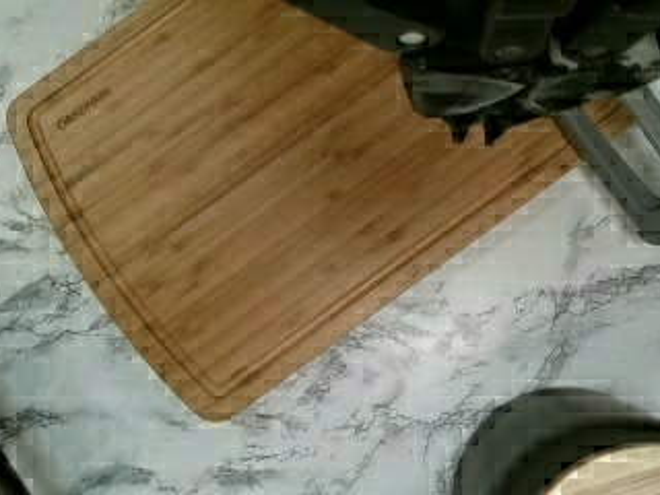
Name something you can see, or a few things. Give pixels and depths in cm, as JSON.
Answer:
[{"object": "rectangular bamboo cutting board", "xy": [269, 186], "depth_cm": 47.7}]

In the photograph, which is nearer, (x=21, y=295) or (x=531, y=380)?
(x=531, y=380)

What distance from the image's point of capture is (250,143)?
1.577ft

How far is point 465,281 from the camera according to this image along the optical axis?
1.543ft

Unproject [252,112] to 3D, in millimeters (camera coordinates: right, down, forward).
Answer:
(-58, -102, 482)

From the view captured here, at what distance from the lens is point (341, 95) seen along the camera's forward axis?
476 millimetres

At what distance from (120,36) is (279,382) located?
292mm

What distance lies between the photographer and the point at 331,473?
1.547 feet

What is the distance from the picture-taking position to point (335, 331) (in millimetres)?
462

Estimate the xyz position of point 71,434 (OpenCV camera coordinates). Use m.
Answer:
(-0.194, 0.140, 0.493)

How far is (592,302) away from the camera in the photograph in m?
0.458

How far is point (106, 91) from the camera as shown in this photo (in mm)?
497

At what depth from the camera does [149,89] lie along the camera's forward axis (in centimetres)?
49.3

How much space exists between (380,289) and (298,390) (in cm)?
10.0

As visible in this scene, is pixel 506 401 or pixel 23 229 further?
pixel 23 229

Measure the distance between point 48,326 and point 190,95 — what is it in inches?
8.15
